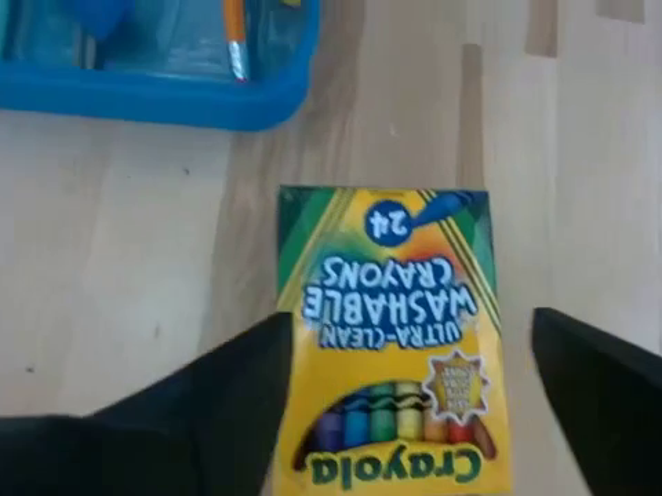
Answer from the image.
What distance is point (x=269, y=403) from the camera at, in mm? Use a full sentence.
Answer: The camera depth at point (x=269, y=403) is 88 mm.
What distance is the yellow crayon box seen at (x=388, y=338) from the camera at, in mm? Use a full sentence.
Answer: The camera depth at the yellow crayon box seen at (x=388, y=338) is 134 mm.
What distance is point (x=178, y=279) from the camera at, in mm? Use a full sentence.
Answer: The camera depth at point (x=178, y=279) is 167 mm.
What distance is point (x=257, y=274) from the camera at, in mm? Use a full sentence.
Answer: The camera depth at point (x=257, y=274) is 168 mm.
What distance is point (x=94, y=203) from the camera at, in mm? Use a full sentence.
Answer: The camera depth at point (x=94, y=203) is 172 mm.
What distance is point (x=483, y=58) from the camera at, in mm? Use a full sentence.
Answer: The camera depth at point (x=483, y=58) is 191 mm.
